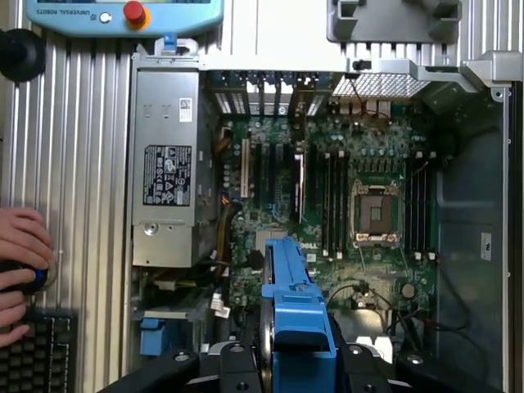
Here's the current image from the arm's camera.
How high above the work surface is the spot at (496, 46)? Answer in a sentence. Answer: Relative to the work surface, the height of the spot at (496, 46) is 0 millimeters.
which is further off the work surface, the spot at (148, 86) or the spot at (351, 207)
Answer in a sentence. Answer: The one that's higher is the spot at (148, 86).
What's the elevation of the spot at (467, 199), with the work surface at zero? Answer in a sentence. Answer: Measured up from the work surface, the spot at (467, 199) is at 88 millimeters.
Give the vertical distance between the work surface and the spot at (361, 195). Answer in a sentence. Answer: The spot at (361, 195) is 19 millimeters above the work surface.
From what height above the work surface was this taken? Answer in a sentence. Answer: The camera is 507 millimeters above the work surface.
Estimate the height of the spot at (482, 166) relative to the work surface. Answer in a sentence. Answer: The spot at (482, 166) is 123 millimeters above the work surface.
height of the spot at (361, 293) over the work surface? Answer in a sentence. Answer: Relative to the work surface, the height of the spot at (361, 293) is 19 millimeters.
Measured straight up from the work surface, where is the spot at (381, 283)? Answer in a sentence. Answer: Measured up from the work surface, the spot at (381, 283) is at 18 millimeters.
